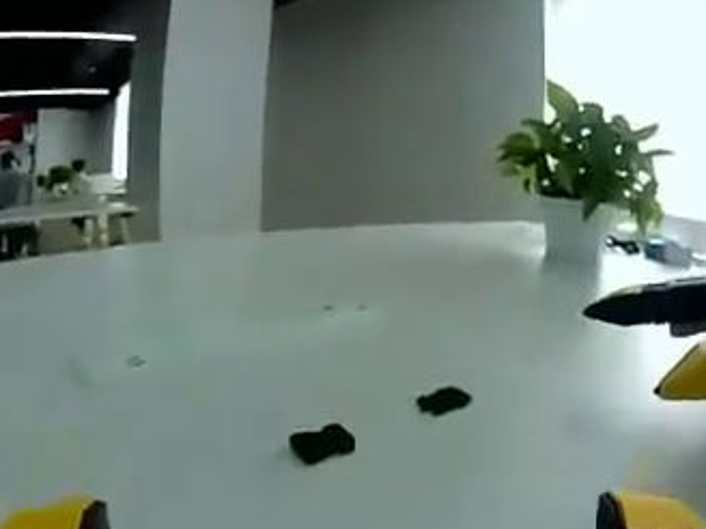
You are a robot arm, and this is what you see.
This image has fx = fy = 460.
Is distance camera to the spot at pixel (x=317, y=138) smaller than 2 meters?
Nope.

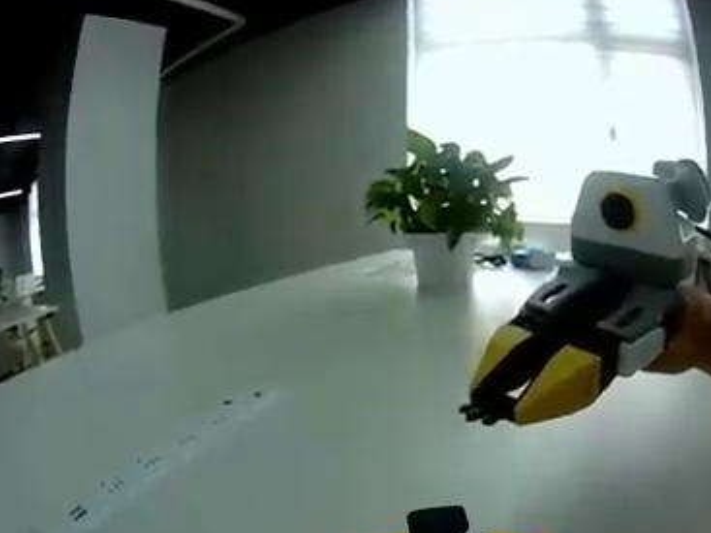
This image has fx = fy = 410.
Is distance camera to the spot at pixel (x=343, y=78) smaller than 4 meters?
Yep.

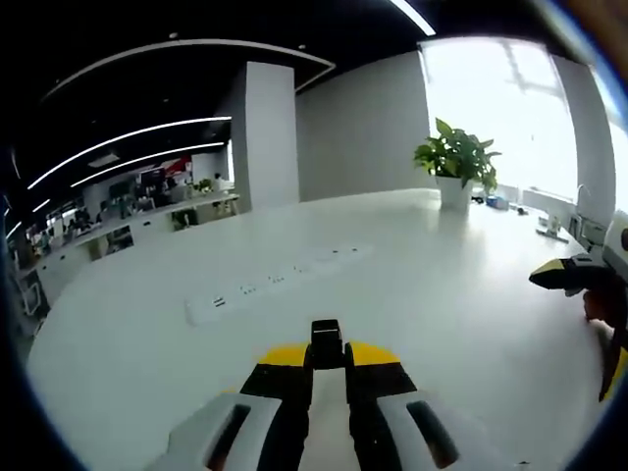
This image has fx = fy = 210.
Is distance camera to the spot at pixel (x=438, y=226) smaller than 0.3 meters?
Nope.

